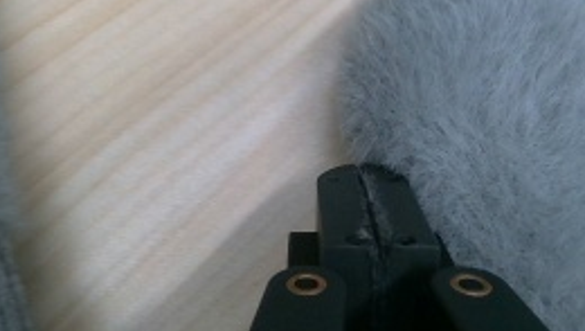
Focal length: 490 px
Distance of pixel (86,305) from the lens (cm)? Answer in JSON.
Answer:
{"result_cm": 10.8}
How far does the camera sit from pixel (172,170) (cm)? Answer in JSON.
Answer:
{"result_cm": 12.0}
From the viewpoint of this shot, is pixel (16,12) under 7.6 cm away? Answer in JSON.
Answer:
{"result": false}
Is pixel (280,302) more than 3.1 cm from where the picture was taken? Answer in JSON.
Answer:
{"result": true}
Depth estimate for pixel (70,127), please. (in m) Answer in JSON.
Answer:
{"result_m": 0.123}
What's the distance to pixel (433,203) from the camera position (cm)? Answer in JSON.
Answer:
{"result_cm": 9.7}
